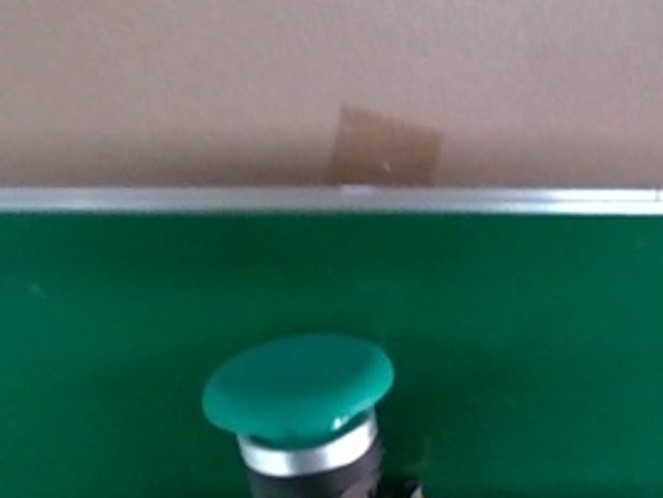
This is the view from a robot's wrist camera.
- more remote of the surface at [92, 319] and the surface at [565, 55]: the surface at [565, 55]
- farther from camera (the surface at [240, 375] vs the surface at [430, 67]): the surface at [430, 67]
- 3D dist the surface at [11, 215] to the surface at [240, 375]: 0.059 meters
- 3D dist the surface at [624, 410] to the surface at [560, 304]: 0.030 meters
- the surface at [560, 304] distance to camera: 0.206 meters
- the surface at [624, 410] depth: 0.209 meters
- depth of the surface at [11, 215]: 0.214 meters
